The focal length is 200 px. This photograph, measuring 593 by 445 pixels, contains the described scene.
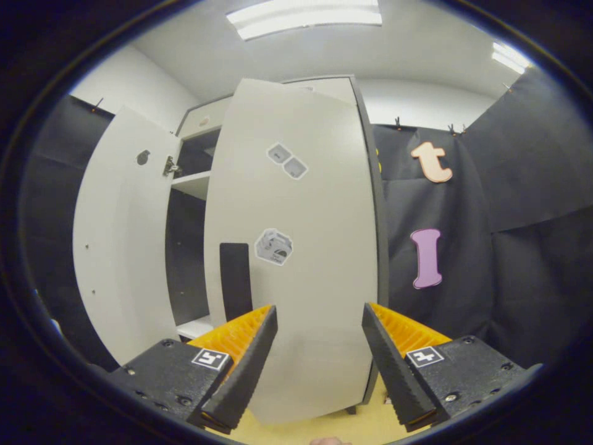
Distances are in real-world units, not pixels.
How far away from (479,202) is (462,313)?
0.643 meters

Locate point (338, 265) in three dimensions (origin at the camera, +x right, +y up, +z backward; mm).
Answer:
(62, -73, -285)

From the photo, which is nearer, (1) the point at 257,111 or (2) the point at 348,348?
(2) the point at 348,348

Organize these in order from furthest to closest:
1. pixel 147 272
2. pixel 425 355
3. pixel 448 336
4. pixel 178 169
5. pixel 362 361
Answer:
1. pixel 448 336
2. pixel 178 169
3. pixel 147 272
4. pixel 362 361
5. pixel 425 355

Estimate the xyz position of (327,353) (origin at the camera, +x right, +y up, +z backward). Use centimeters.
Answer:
(4.7, -24.7, -26.1)

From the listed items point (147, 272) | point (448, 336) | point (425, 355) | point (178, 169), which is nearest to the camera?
point (425, 355)

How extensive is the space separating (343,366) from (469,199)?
0.992m

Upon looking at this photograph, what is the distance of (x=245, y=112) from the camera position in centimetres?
30.4

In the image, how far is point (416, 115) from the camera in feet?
3.021

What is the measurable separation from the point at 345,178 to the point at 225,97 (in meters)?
0.520

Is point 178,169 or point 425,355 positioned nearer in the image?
point 425,355

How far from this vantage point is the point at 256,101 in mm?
310

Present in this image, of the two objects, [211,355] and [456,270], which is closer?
[211,355]

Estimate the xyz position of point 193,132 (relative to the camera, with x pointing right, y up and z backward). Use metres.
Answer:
(-0.314, 0.304, -0.479)

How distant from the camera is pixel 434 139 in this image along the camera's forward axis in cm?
83.6

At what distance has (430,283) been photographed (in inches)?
27.16

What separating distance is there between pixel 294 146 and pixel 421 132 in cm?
102.6

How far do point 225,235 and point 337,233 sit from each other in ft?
0.544

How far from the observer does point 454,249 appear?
69.4cm

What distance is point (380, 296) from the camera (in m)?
0.274

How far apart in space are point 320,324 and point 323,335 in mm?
27

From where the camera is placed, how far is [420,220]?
759 millimetres

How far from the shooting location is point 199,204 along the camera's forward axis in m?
0.604
